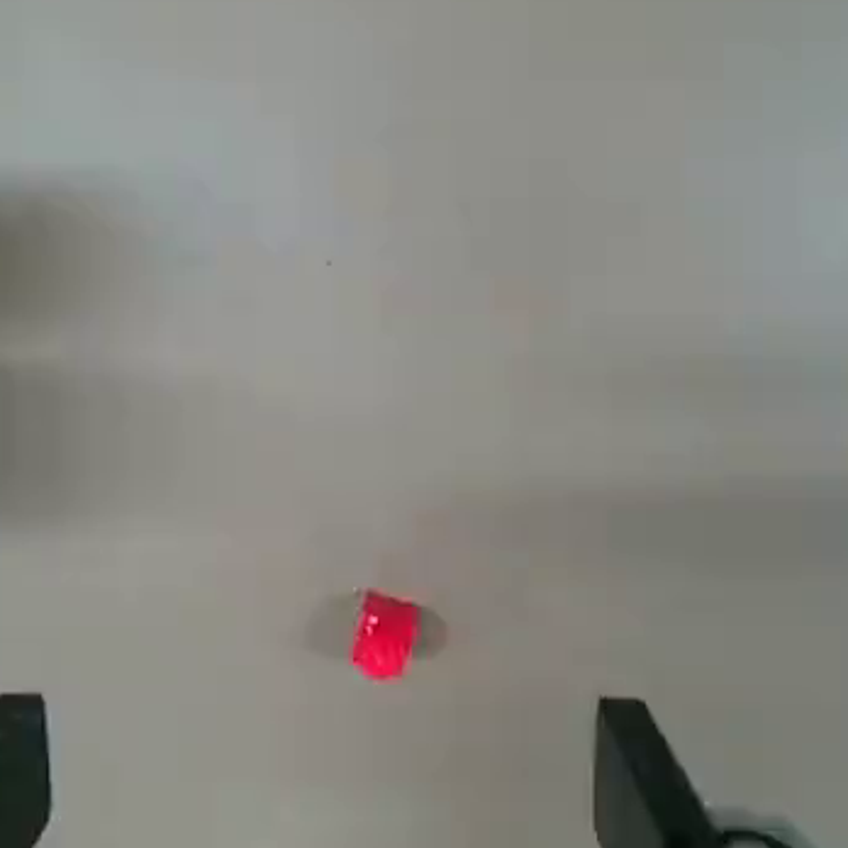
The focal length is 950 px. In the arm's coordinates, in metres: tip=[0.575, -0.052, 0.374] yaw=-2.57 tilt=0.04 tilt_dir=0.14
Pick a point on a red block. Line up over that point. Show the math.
Red block: pixel (391, 622)
Where the gripper would land: (401, 422)
Error right in the picture ≈ -0.006 m
Error up in the picture ≈ -0.117 m
Picture right, in the arm's axes = (cos(yaw), sin(yaw)) = (cos(-2.57), sin(-2.57)) = (-0.841, -0.541)
Picture up, in the arm's axes = (-sin(yaw), cos(yaw)) = (0.541, -0.841)
Move = error right × picture right + error up × picture up = -0.006 × (-0.841, -0.541) + (-0.117) × (0.541, -0.841) = (-0.058, 0.102) m
New position = tip + move = (0.575, -0.052) + (-0.058, 0.102) = (0.517, 0.050) m
Length of the move = √((-0.058)² + 0.102²) = 0.117 m
Lined up to begin with (within 0.02 m)? 0.117 ≥ 0.02, so no
